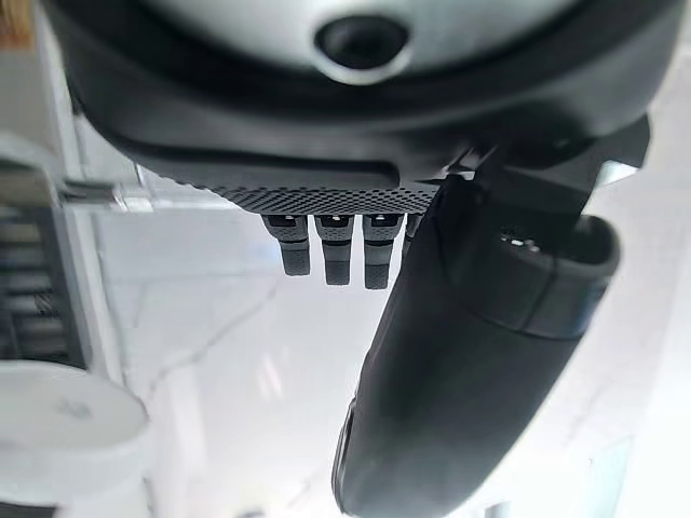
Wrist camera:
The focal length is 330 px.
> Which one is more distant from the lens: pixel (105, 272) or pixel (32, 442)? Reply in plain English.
Pixel (105, 272) sits farther back.
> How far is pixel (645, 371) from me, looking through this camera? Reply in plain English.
112.6 cm or so.
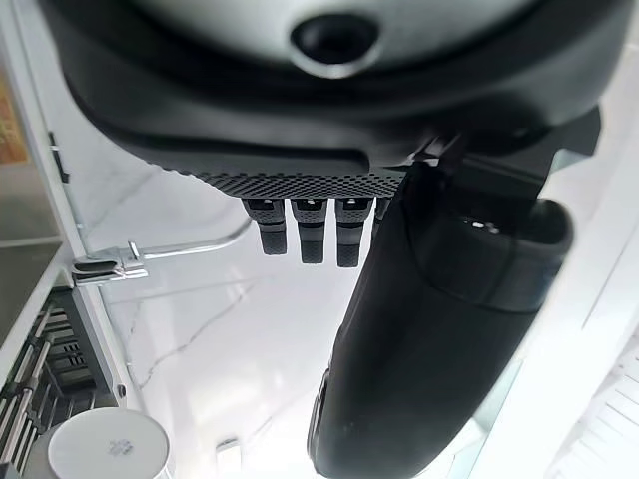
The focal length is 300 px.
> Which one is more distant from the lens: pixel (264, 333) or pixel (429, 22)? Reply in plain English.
Pixel (264, 333) sits farther back.
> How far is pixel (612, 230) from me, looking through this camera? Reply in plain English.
100.7 cm or so.
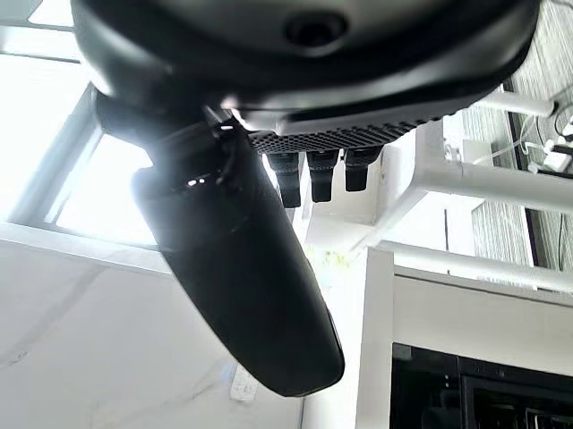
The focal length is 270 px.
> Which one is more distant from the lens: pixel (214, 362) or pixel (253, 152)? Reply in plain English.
Pixel (214, 362) sits farther back.
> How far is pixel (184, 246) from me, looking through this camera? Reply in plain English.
6.7 cm or so.
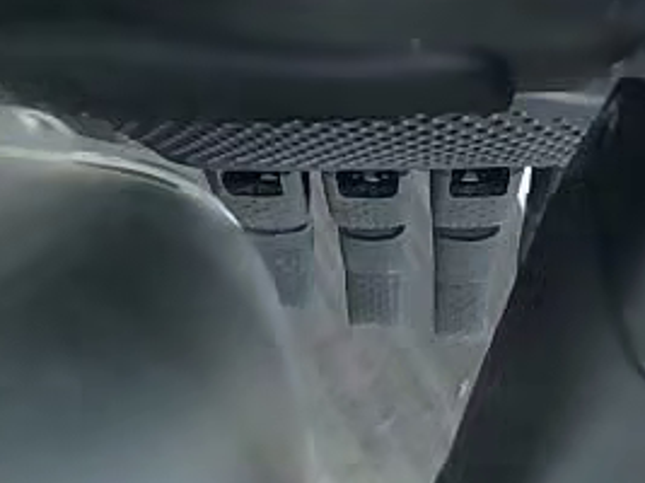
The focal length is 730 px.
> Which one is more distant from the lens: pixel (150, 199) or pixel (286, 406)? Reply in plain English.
Pixel (286, 406) sits farther back.
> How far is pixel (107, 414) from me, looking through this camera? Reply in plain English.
7.4 cm or so.
